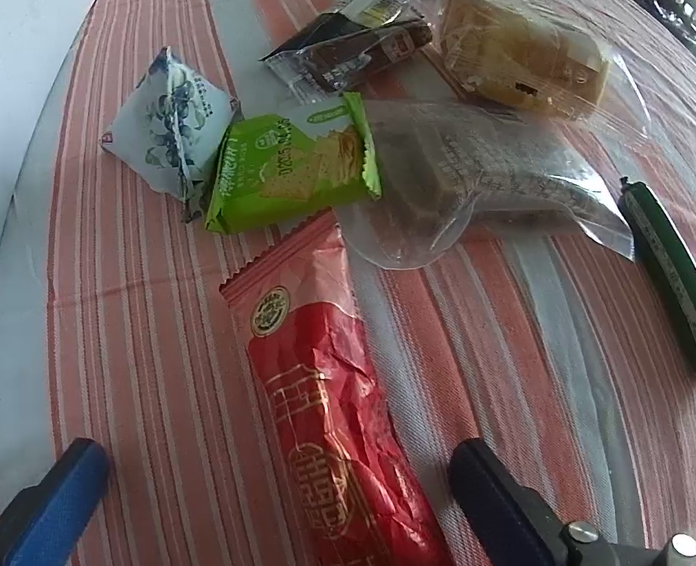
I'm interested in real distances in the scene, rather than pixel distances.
The distance separating pixel (599, 268) and pixel (531, 505) is roughly 4.6 inches.
The distance from the camera to pixel (457, 5) exceeds that to pixel (531, 505) by 3.7 inches.
Depth-wise, pixel (325, 10) exceeds pixel (22, 333) by 4.6 inches.
The real-world distance between pixel (419, 155) and pixel (22, 333) is approximately 5.8 inches.
Of pixel (602, 509) and pixel (599, 268), the one sitting further away is pixel (599, 268).
